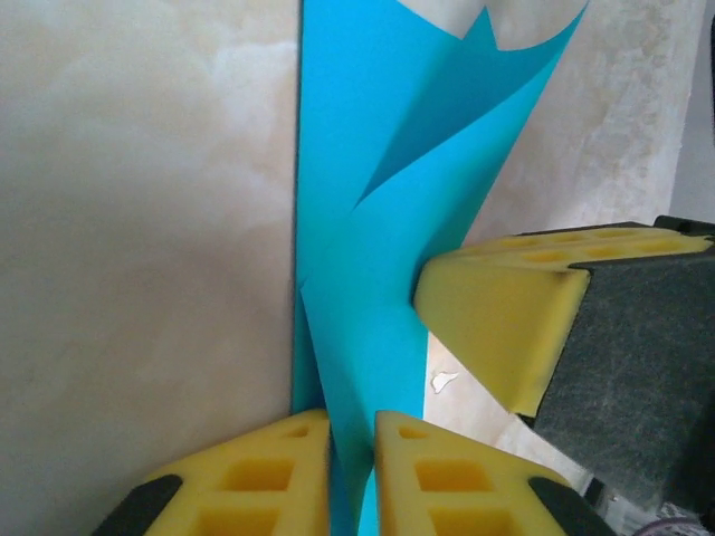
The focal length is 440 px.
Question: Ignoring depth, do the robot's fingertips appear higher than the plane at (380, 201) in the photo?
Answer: Nope.

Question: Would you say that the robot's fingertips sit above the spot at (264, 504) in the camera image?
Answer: Yep.

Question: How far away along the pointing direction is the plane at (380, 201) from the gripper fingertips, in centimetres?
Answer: 2.6 cm ahead.

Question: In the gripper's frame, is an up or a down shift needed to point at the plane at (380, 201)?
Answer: It's up.

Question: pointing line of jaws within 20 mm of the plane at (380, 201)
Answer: Nope.

